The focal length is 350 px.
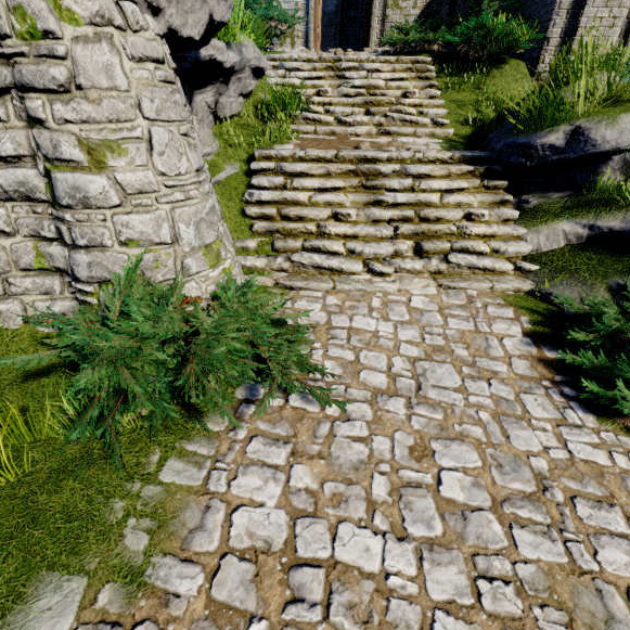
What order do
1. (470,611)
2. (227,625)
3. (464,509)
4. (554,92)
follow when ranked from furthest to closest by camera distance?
1. (554,92)
2. (464,509)
3. (470,611)
4. (227,625)

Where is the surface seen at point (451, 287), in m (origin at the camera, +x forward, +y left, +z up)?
(5.45, -2.12, 0.43)

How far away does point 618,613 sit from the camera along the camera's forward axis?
2.39 meters

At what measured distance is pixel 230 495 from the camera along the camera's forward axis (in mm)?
2734

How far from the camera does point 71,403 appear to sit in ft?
10.1

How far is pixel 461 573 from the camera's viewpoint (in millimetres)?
2477

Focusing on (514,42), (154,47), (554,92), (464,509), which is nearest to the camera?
(464,509)

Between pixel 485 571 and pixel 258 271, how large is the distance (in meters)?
4.45

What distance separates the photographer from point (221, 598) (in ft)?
7.20

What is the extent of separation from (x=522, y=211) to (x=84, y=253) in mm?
6934

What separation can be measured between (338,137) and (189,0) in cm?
435

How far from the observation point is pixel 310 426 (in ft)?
11.0

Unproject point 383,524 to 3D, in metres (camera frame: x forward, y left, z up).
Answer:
(2.68, -0.51, -1.58)

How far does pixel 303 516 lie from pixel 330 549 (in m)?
0.29

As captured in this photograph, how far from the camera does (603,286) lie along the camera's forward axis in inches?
196

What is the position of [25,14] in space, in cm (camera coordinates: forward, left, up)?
(285, 250, 259)

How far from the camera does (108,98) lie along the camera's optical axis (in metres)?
3.13

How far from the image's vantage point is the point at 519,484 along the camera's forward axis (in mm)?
3104

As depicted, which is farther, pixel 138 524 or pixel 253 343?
pixel 253 343

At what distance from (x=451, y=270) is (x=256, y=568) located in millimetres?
4871

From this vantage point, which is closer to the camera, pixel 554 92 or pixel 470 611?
pixel 470 611

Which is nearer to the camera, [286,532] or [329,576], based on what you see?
[329,576]

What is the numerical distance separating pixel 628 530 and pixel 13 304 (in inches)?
247
